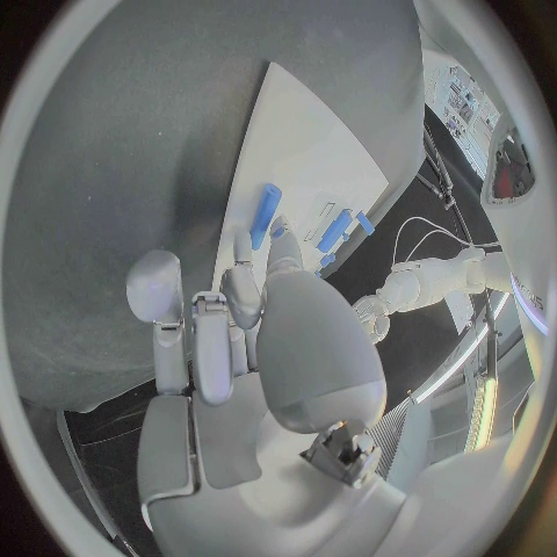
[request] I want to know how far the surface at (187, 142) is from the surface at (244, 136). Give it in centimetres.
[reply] 3.4 cm
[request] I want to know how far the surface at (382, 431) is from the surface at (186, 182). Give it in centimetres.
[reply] 203.6 cm
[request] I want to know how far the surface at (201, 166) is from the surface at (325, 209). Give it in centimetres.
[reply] 15.4 cm
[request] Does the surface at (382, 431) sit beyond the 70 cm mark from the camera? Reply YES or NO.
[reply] YES
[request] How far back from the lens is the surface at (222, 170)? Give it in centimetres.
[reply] 8.8 cm
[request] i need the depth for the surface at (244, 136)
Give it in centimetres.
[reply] 7.9 cm
